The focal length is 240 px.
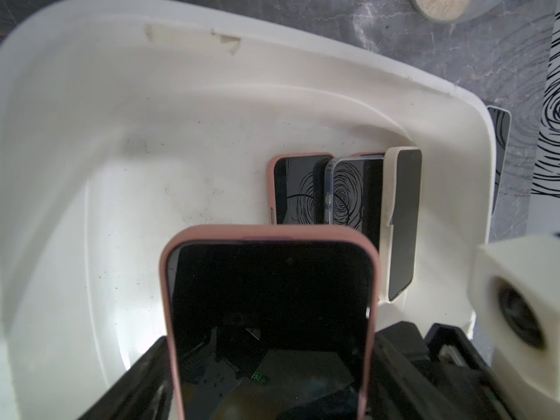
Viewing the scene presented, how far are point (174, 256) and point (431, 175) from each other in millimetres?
288

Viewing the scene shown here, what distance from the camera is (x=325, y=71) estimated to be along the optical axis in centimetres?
14.8

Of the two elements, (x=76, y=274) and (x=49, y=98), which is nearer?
(x=49, y=98)

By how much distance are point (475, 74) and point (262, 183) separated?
34.3cm

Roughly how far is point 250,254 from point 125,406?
5.2 centimetres

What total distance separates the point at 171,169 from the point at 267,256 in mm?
132

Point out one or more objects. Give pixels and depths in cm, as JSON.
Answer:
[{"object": "pink-cased phone", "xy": [268, 291], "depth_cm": 7.9}]

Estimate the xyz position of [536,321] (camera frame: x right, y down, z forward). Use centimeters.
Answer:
(8.2, 3.3, 7.9)

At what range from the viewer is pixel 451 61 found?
1.020 ft

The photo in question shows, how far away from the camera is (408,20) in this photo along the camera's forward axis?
0.269m

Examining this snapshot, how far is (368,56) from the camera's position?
0.147 metres

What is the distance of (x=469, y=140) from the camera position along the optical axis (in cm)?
23.4

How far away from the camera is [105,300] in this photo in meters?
0.161

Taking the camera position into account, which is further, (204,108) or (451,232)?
(451,232)

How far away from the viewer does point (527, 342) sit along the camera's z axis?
0.084 meters

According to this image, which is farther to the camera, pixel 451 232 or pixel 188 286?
pixel 451 232

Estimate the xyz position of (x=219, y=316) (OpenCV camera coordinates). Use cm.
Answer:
(-2.1, 3.5, 8.1)

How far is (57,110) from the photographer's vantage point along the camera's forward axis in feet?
0.337
